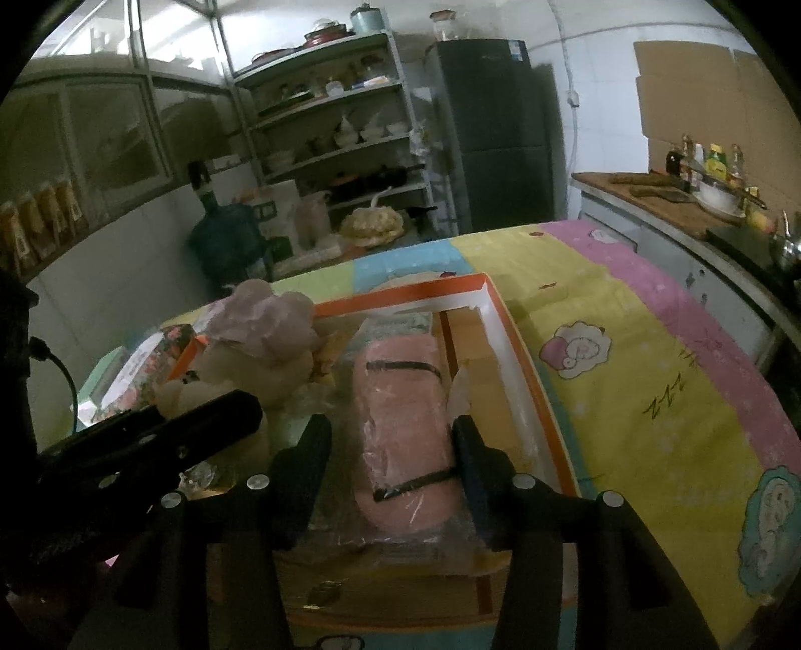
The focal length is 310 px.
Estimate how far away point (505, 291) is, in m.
0.27
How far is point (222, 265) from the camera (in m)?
0.92
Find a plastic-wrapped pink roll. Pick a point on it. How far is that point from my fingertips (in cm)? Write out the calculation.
Where the fingertips would meet: pixel (397, 426), depth ≈ 12.9 cm
Plastic-wrapped pink roll: pixel (399, 396), depth ≈ 11.8 cm
Ahead = object depth − fingertip depth = 11.8 − 12.9 = -1.1 cm
Right of the fingertips ≈ 0.1 cm
Down from the fingertips ≈ -1.5 cm
Distance = √(ahead² + right² + down²) = √((-1.1)² + 0.1² + (-1.5)²) = 1.9 cm
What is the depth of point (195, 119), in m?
1.05
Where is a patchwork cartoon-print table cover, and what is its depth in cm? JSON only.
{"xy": [644, 402], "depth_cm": 14.3}
